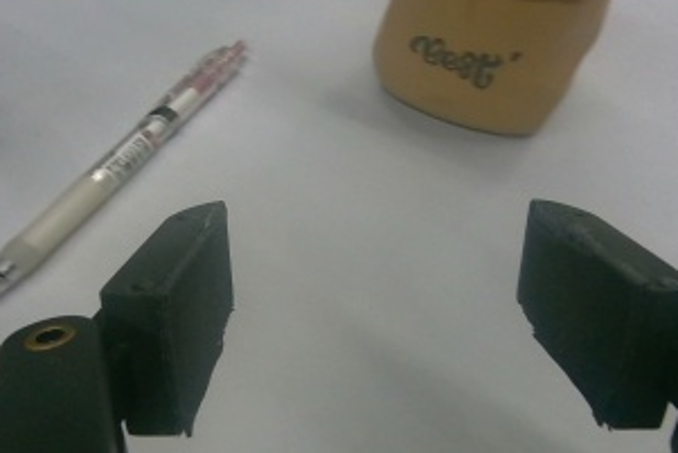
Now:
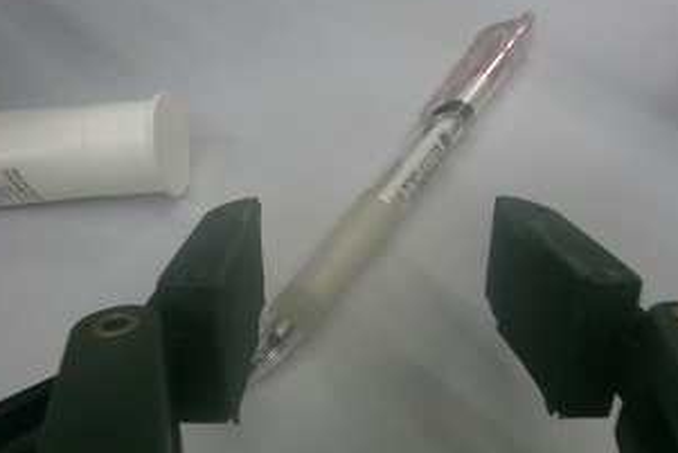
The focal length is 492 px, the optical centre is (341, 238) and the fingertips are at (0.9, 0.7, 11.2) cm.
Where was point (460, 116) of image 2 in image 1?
[163, 117]
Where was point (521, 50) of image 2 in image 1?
[232, 68]
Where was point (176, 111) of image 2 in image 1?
out of view
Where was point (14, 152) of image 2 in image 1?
out of view
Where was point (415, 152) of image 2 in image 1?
[125, 144]
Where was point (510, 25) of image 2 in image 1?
[223, 51]
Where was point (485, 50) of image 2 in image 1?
[199, 69]
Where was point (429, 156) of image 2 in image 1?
[131, 146]
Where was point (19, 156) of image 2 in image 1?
out of view
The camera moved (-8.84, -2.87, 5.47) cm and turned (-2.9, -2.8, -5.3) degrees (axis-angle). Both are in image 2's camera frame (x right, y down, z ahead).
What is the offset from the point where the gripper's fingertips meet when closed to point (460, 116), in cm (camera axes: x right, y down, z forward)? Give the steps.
Same point in image 1: (163, 117)
Lens distortion: small
Corrected for the turn = (163, 117) rotated by (2.9, 2.8, 5.3) degrees = (200, 78)
Parallax in x = 200 - 460 = -260 px
Pixels from centre = 200 - 341 = -141 px
Depth = (focal length · move right - pixels from centre · move ahead) / parallax = (492 · (-8.84) - (-141) · 5.47) / (-260) = (-4349.28 - (-771.27)) / (-260) = -3578.01 / (-260) = 13.8 cm
Right of the camera = (x - centre x) · depth / focal length = (460 - 341) · 13.8 / 492 = 3.3 cm
Down from the camera = (y - centre y) · depth / focal length = (116 - 238) · 13.8 / 492 = -3.4 cm
Offset = (right, down, depth) - fingertips = (3.3, -3.4, 13.8) - (0.9, 0.7, 11.2) = (2.4, -4.1, 2.6) cm
Between the fingers? no
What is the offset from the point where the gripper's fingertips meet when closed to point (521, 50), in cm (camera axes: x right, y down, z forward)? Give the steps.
Same point in image 1: (232, 68)
Lens distortion: small
Corrected for the turn = (232, 68) rotated by (2.9, 2.8, 5.3) degrees = (273, 33)
Parallax in x = 273 - 521 = -248 px
Pixels from centre = 273 - 341 = -68 px
Depth = (focal length · move right - pixels from centre · move ahead) / parallax = (492 · (-8.84) - (-68) · 5.47) / (-248) = (-4349.28 - (-371.96)) / (-248) = -3977.32 / (-248) = 16.0 cm
Right of the camera = (x - centre x) · depth / focal length = (521 - 341) · 16.0 / 492 = 5.9 cm
Down from the camera = (y - centre y) · depth / focal length = (50 - 238) · 16.0 / 492 = -6.1 cm
Offset = (right, down, depth) - fingertips = (5.9, -6.1, 16.0) - (0.9, 0.7, 11.2) = (5.0, -6.8, 4.8) cm
Between the fingers? no
